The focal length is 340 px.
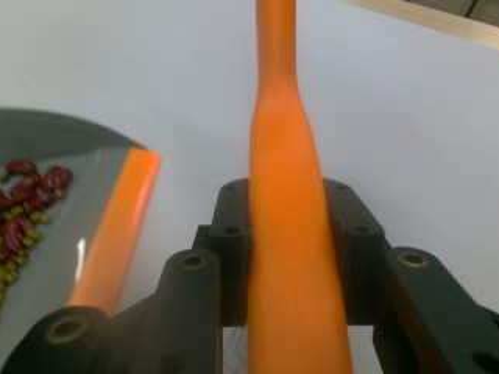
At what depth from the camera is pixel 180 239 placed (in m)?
0.167

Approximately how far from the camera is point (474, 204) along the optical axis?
0.607 feet

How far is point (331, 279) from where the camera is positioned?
79mm

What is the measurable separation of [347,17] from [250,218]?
29.5 centimetres

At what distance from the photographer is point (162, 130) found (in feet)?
0.709

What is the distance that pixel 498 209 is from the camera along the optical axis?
18.4 centimetres

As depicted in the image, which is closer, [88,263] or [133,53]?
[88,263]

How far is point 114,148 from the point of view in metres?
0.204

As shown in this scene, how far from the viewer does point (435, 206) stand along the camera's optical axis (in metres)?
0.183

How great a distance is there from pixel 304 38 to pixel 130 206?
0.213 m

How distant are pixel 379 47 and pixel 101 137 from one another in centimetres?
23.3

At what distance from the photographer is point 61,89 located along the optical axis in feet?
0.789

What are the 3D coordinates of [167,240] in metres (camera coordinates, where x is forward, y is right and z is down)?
(0.166, -0.040, 0.026)

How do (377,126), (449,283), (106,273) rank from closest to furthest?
(449,283), (106,273), (377,126)

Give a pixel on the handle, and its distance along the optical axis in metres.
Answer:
(282, 173), 0.104 metres

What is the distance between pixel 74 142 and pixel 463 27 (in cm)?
39.7

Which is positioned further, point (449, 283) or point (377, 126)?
point (377, 126)

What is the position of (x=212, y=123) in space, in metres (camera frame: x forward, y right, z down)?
(0.221, -0.024, -0.041)
